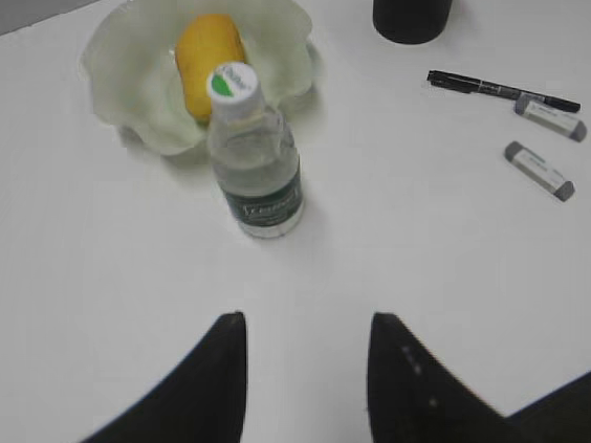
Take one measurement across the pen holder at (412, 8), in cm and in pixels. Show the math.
Physical span ≈ 7.3 cm
Edge pixels: (373, 12), (449, 12)
Span in the image = 449 - 373 = 76 px
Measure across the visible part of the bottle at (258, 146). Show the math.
Physical span ≈ 5.7 cm
Edge pixels: (212, 163), (291, 136)
Span in the image = √((291 - 212)² + (163 - 136)²) = 83 px
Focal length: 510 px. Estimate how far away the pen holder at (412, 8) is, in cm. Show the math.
Distance from the camera = focal length · physical span / span in the image = 510 · 7.3 / 76 = 49.0 cm
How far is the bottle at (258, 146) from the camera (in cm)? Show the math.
Distance from the camera = focal length · physical span / span in the image = 510 · 5.7 / 83 = 35.0 cm
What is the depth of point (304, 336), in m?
0.40
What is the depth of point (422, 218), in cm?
43.6
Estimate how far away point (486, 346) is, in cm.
38.4
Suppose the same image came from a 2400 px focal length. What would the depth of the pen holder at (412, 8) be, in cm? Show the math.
Distance from the camera = focal length · physical span / span in the image = 2400 · 7.3 / 76 = 230.5 cm
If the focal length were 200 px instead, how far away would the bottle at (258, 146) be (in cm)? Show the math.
Distance from the camera = focal length · physical span / span in the image = 200 · 5.7 / 83 = 13.7 cm
